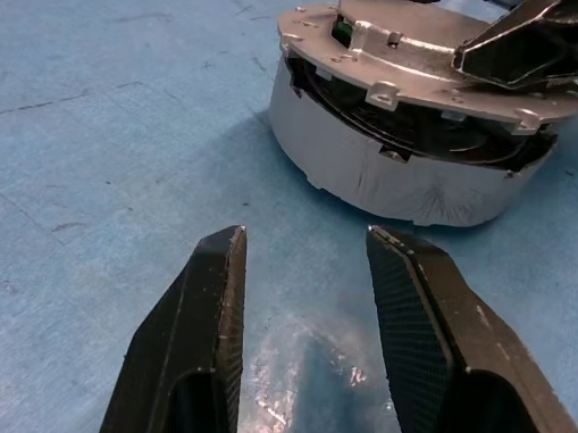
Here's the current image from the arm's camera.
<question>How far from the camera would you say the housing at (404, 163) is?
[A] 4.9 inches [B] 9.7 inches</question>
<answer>A</answer>
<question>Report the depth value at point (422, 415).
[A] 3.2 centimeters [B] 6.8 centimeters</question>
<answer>B</answer>
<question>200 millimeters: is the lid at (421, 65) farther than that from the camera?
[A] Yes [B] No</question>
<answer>B</answer>
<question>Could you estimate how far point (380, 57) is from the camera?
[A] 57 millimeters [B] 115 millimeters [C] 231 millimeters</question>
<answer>B</answer>
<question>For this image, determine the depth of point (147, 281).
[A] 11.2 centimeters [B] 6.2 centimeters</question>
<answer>A</answer>
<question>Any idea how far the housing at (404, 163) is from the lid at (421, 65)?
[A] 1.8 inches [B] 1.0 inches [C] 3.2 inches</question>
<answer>B</answer>
